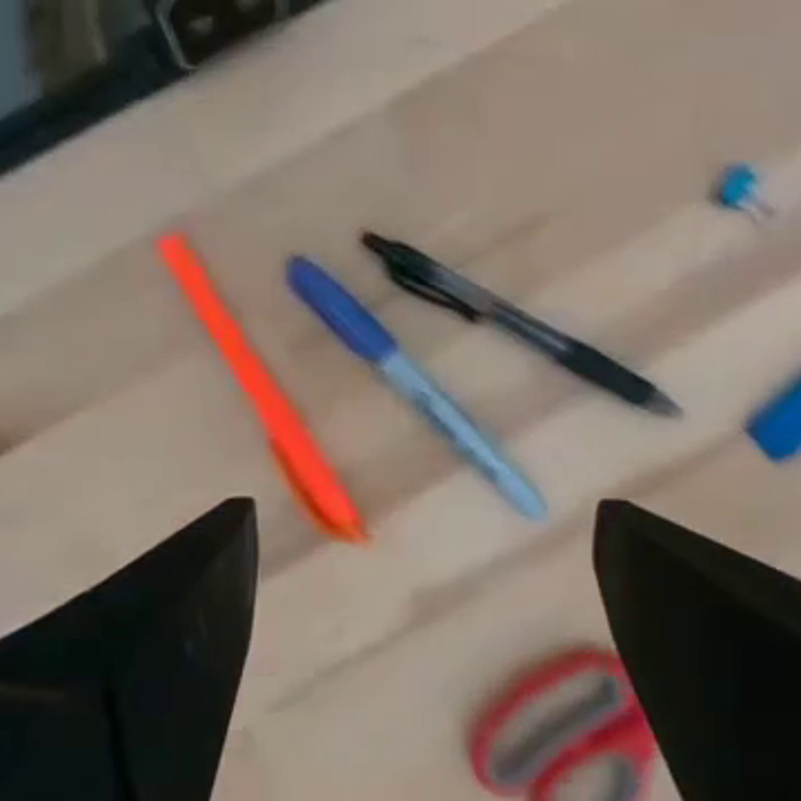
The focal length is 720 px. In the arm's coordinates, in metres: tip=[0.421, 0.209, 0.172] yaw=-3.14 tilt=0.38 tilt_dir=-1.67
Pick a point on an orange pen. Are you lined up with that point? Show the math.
Orange pen: pixel (308, 468)
Where the gripper would land: (362, 456)
Error right in the image ≈ -0.021 m
Error up in the image ≈ -0.004 m
Image right, in the arm's axes = (cos(yaw), sin(yaw)) = (cos(-3.14), sin(-3.14)) = (-1.000, -0.002)
Image up, in the arm's axes = (-sin(yaw), cos(yaw)) = (0.002, -1.000)
Move = error right · image right + error up · image up = -0.021 · (-1.000, -0.002) + (-0.004) · (0.002, -1.000) = (0.021, 0.004) m
Goal = tip + move = (0.421, 0.209) + (0.021, 0.004) = (0.442, 0.213) m
Length of the move = √(0.021² + 0.004²) = 0.021 m
Lined up (within 0.02 m)? 0.021 ≥ 0.02, so no
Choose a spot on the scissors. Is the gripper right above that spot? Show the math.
Scissors: pixel (564, 744)
Where the gripper would land: (362, 456)
Error right in the image ≈ 0.083 m
Error up in the image ≈ -0.117 m
Image right, in the arm's axes = (cos(yaw), sin(yaw)) = (cos(-3.14), sin(-3.14)) = (-1.000, -0.002)
Image up, in the arm's axes = (-sin(yaw), cos(yaw)) = (0.002, -1.000)
Move = error right · image right + error up · image up = 0.083 · (-1.000, -0.002) + (-0.117) · (0.002, -1.000) = (-0.083, 0.117) m
Goal = tip + move = (0.421, 0.209) + (-0.083, 0.117) = (0.338, 0.326) m
Length of the move = √((-0.083)² + 0.117²) = 0.143 m
Lined up (within 0.02 m)? 0.143 ≥ 0.02, so no
